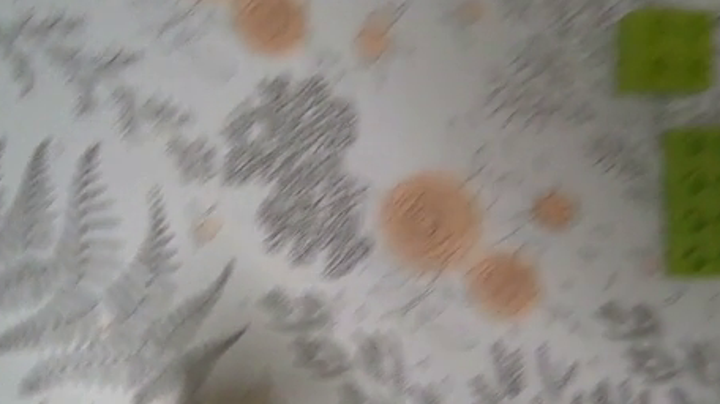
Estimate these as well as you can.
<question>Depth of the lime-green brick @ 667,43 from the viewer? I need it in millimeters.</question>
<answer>245 mm.</answer>
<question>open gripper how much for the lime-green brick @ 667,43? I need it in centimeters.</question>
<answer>3.5 cm.</answer>
